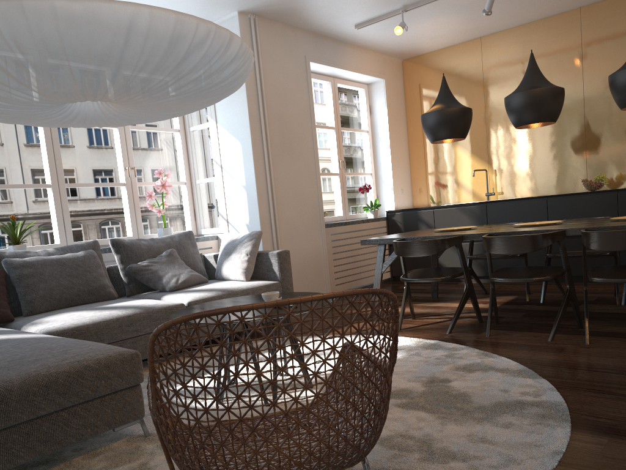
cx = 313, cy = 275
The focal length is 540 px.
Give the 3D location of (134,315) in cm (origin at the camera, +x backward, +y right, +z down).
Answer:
(-343, -114, 25)

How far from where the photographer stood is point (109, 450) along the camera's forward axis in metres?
2.29

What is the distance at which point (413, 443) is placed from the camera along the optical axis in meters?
2.08

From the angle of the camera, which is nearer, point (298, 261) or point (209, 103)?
point (209, 103)

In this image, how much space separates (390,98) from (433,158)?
93cm

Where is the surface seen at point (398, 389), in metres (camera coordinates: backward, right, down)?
(-2.70, 0.43, 0.57)

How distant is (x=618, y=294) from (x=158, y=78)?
3.78 m

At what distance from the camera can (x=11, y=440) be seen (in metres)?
1.96

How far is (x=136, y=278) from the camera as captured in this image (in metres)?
4.23

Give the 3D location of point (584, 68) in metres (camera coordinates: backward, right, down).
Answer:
(-5.67, 2.84, -2.17)

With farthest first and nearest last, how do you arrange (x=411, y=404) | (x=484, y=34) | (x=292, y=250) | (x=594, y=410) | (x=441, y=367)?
(x=484, y=34)
(x=292, y=250)
(x=441, y=367)
(x=411, y=404)
(x=594, y=410)

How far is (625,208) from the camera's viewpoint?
499 cm

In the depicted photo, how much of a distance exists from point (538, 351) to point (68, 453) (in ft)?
8.30

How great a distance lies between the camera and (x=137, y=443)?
233cm

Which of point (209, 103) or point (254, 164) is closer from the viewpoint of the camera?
point (209, 103)

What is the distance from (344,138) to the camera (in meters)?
52.1

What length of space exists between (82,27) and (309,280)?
4.03 meters

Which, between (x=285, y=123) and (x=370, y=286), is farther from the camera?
(x=370, y=286)

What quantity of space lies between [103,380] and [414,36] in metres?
5.32

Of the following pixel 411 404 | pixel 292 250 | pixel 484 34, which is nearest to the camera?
pixel 411 404

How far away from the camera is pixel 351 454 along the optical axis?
57.4 inches

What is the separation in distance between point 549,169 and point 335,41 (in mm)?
2763

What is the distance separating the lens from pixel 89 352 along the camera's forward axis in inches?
90.7
